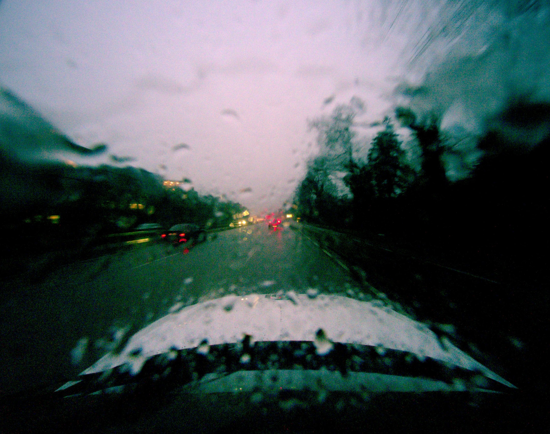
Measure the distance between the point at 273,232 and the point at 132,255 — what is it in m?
18.0

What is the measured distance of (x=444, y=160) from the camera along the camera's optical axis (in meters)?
25.8

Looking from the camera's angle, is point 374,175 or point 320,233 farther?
point 374,175

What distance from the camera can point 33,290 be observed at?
494cm

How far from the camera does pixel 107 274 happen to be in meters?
6.19

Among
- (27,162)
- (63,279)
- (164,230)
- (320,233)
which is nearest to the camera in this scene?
(63,279)

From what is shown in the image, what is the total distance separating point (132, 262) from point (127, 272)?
5.78 feet

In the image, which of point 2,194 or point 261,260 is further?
point 2,194

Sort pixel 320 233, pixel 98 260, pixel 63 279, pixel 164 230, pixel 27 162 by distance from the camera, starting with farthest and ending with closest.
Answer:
pixel 27 162 > pixel 320 233 > pixel 164 230 > pixel 98 260 > pixel 63 279

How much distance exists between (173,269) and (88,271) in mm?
2894

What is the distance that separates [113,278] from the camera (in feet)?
18.4

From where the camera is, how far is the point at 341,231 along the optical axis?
23687 mm

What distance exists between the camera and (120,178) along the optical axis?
37.8 metres

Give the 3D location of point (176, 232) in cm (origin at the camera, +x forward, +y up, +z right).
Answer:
(1202, -99, -596)

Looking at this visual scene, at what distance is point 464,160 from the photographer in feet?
43.8

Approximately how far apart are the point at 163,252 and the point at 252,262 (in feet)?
24.2

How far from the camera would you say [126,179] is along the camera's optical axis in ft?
126

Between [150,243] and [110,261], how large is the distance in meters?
4.09

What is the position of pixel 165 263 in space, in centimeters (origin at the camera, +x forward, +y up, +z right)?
(743, -169, -410)

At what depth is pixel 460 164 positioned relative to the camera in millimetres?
13256

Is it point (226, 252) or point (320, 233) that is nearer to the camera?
point (226, 252)

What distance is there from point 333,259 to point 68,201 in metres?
37.4

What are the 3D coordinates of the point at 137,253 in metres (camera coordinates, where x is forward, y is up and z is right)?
(11.19, -2.03, -7.66)
